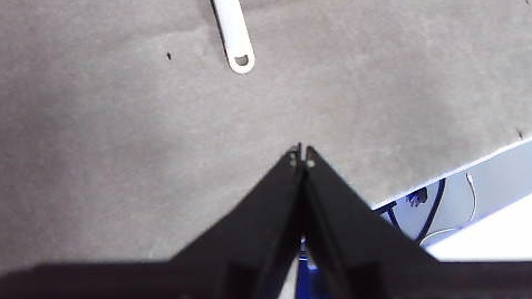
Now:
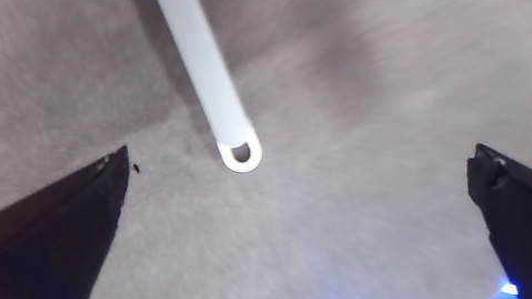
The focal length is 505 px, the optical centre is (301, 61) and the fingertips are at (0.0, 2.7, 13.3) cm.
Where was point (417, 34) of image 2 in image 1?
[358, 21]
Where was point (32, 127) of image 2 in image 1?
[103, 14]
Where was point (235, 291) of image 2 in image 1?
[226, 147]
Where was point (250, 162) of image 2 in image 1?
[247, 67]
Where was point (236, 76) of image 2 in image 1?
[242, 17]
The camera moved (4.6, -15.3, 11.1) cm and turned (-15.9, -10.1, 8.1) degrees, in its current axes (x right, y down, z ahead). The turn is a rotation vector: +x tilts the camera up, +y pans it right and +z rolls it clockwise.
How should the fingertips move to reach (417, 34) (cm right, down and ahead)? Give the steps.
In image 1: (358, 21)
Lens distortion: small
Corrected for the turn = (358, 21) rotated by (15.9, 10.1, -8.1) degrees = (441, -147)
Disparity in y = -147 − 34 = -181 px
Pixels from centre = -147 − 61 = -208 px
Depth = (focal length × move down − pixels from centre × move ahead) ÷ disparity = (505 × (-15.3) − (-208) × 11.1) ÷ (-181) = (-7726.5 − (-2308.8)) ÷ (-181) = -5417.7 ÷ (-181) = 29.9 cm
Right of the camera = (x − centre x) × depth ÷ focal length = (417 − 301) × 29.9 ÷ 505 = 6.9 cm
Down from the camera = (y − centre y) × depth ÷ focal length = (34 − 61) × 29.9 ÷ 505 = -1.6 cm
From the fingertips = (right, down, depth) − fingertips = (6.9, -1.6, 29.9) − (0.0, 2.7, 13.3) = (6.9, -4.3, 16.6) cm
If I closed now, would that point be between the fingertips? no
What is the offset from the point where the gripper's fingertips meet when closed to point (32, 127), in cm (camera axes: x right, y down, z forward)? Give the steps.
In image 1: (103, 14)
Lens distortion: small
Corrected for the turn = (103, 14) rotated by (15.9, 10.1, -8.1) degrees = (177, -105)
Disparity in y = -105 − 127 = -232 px
Pixels from centre = -105 − 61 = -166 px
Depth = (focal length × move down − pixels from centre × move ahead) ÷ disparity = (505 × (-15.3) − (-166) × 11.1) ÷ (-232) = (-7726.5 − (-1842.6)) ÷ (-232) = -5883.9 ÷ (-232) = 25.4 cm
Right of the camera = (x − centre x) × depth ÷ focal length = (32 − 301) × 25.4 ÷ 505 = -13.5 cm
Down from the camera = (y − centre y) × depth ÷ focal length = (127 − 61) × 25.4 ÷ 505 = 3.3 cm
From the fingertips = (right, down, depth) − fingertips = (-13.5, 3.3, 25.4) − (0.0, 2.7, 13.3) = (-13.5, 0.6, 12.1) cm
If I closed now, would that point be between the fingertips? no
